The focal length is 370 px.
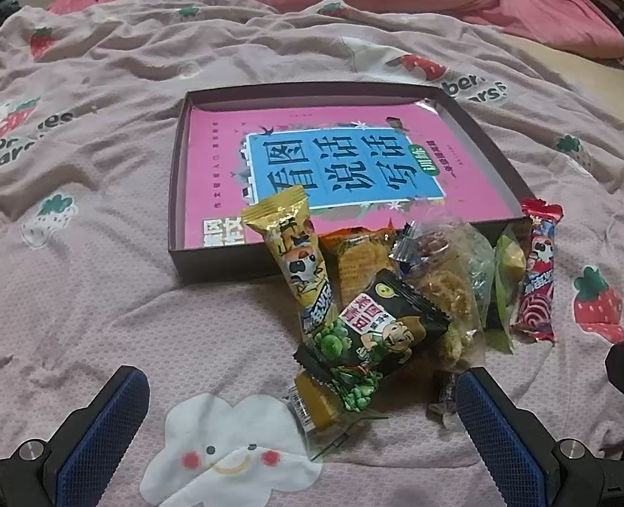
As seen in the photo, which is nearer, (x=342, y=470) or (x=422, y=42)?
(x=342, y=470)

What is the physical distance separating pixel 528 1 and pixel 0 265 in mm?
1425

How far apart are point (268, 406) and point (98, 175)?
26.6 cm

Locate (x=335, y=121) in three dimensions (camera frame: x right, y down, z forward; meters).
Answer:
(0.025, -0.142, 0.381)

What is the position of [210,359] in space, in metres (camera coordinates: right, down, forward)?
(-0.061, 0.063, 0.209)

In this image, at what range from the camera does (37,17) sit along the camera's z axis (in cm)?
44.5

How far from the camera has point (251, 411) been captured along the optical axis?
0.193 meters

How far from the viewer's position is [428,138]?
37.6 cm

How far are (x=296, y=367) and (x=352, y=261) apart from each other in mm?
71

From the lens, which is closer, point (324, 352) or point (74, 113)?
point (324, 352)

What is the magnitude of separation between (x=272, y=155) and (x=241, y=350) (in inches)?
7.58

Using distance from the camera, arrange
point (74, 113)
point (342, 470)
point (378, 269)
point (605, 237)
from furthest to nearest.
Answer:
point (74, 113) → point (605, 237) → point (378, 269) → point (342, 470)

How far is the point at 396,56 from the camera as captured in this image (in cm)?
45.9

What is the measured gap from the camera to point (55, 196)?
0.291 m

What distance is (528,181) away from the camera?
1.138 feet

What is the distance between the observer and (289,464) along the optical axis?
7.01 inches

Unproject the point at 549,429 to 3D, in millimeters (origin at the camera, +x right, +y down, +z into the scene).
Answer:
(154, 112, 184)

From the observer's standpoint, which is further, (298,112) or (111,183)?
(298,112)

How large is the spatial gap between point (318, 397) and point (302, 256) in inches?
3.09

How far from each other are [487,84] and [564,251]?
0.930 feet

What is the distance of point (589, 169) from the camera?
14.81 inches

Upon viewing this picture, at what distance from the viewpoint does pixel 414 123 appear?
39.2cm

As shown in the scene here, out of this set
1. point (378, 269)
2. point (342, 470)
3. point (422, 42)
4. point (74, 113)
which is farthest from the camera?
point (422, 42)
